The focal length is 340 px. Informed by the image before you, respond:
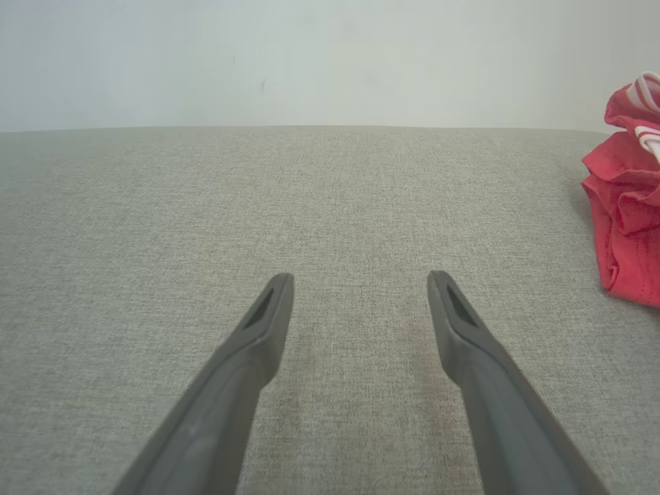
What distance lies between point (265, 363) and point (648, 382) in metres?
0.156

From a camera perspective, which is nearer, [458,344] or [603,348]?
[458,344]

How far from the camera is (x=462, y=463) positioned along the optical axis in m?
0.107

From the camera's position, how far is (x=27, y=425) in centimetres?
13.0

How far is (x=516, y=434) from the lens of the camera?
0.185ft

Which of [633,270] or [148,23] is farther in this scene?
[148,23]

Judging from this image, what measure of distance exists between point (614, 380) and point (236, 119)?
1.822ft

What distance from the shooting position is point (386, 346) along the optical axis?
14.2cm

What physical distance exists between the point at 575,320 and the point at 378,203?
132 millimetres

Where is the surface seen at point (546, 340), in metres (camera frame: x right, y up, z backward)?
(0.098, -0.042, -0.138)

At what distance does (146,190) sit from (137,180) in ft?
0.068

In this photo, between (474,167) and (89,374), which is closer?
(89,374)

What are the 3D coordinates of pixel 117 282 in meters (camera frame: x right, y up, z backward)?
(-0.106, -0.018, -0.182)

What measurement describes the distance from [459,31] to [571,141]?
0.232 meters

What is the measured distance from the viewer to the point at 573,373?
126mm

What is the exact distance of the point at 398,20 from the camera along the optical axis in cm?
45.1

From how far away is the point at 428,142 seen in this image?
0.311m

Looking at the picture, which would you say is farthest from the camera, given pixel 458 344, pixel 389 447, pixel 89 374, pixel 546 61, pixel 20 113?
pixel 20 113

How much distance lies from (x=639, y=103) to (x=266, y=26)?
0.445m

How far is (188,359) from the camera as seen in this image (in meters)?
0.145

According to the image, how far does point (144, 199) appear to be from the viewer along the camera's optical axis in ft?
0.798

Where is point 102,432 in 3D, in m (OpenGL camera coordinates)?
(-0.083, -0.068, -0.126)

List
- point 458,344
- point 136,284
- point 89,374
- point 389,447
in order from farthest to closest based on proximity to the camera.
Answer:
point 136,284, point 89,374, point 389,447, point 458,344
